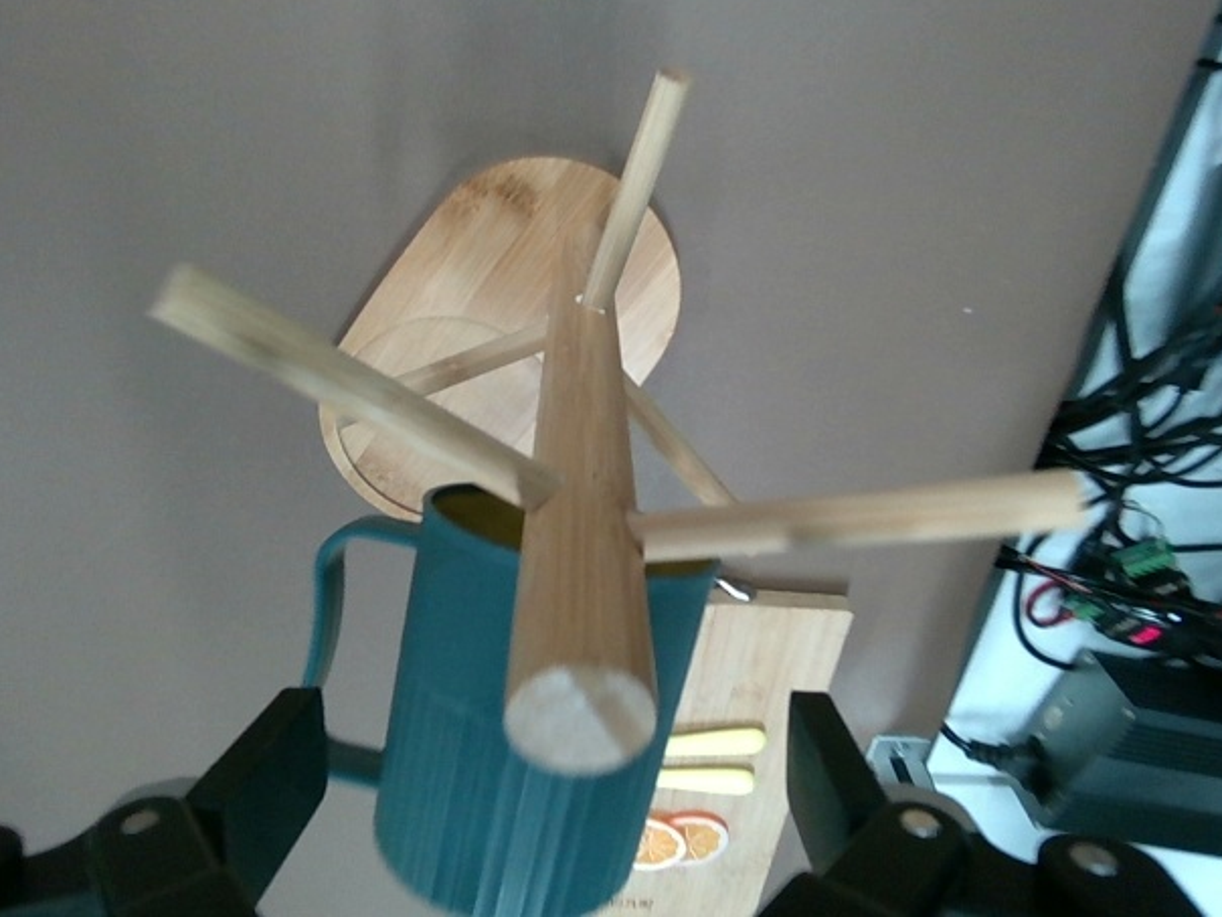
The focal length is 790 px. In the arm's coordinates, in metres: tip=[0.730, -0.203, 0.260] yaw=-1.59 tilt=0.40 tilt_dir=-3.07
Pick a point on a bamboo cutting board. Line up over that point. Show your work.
Bamboo cutting board: pixel (767, 648)
Going straight down, the gripper lands at: (556, 736)
Error right in the picture ≈ 0.116 m
Error up in the picture ≈ -0.208 m, after correcting for the viewing angle (in raw pixels, the point is above the landing spot)
Picture right, in the arm's axes = (cos(yaw), sin(yaw)) = (cos(-1.59), sin(-1.59)) = (-0.019, -1.000)
Picture up, in the arm's axes = (-sin(yaw), cos(yaw)) = (1.000, -0.019)
Move = error right × picture right + error up × picture up = 0.116 × (-0.019, -1.000) + (-0.208) × (1.000, -0.019) = (-0.210, -0.112) m
New position = tip + move = (0.730, -0.203) + (-0.210, -0.112) = (0.520, -0.315) m
Distance to move = √((-0.210)² + (-0.112)²) = 0.238 m
Lined up already (within 0.02 m)? 0.238 ≥ 0.02, so no
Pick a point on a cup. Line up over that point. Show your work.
Cup: pixel (488, 835)
Going straight down, the gripper lands at: (556, 736)
Error right in the picture ≈ -0.016 m
Error up in the picture ≈ -0.016 m
Picture right, in the arm's axes = (cos(yaw), sin(yaw)) = (cos(-1.59), sin(-1.59)) = (-0.019, -1.000)
Picture up, in the arm's axes = (-sin(yaw), cos(yaw)) = (1.000, -0.019)
Move = error right × picture right + error up × picture up = -0.016 × (-0.019, -1.000) + (-0.016) × (1.000, -0.019) = (-0.016, 0.016) m
New position = tip + move = (0.730, -0.203) + (-0.016, 0.016) = (0.714, -0.187) m
Distance to move = √((-0.016)² + 0.016²) = 0.023 m
Lined up already (within 0.02 m)? 0.023 ≥ 0.02, so no
